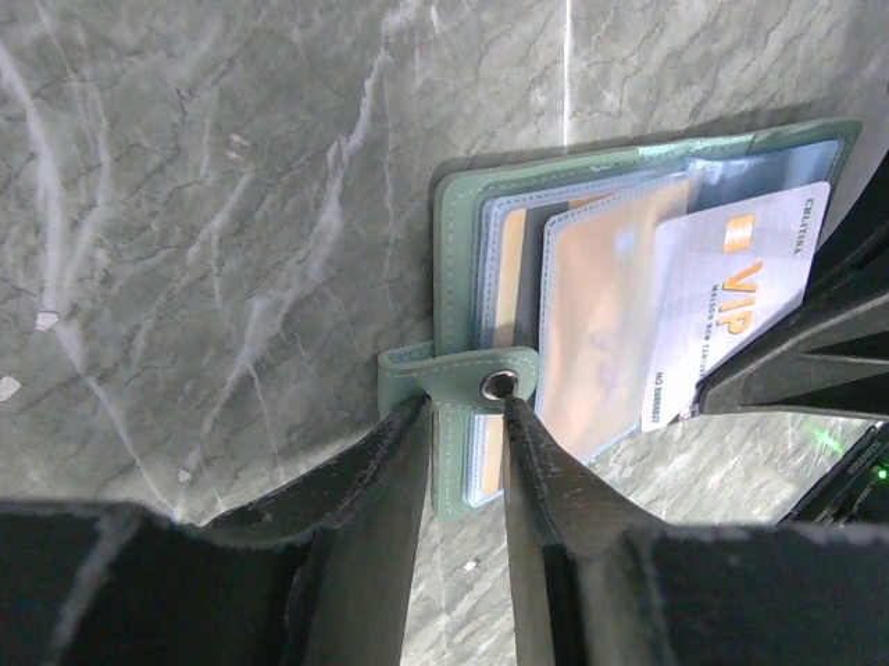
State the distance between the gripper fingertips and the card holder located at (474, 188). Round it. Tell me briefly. 2 inches away.
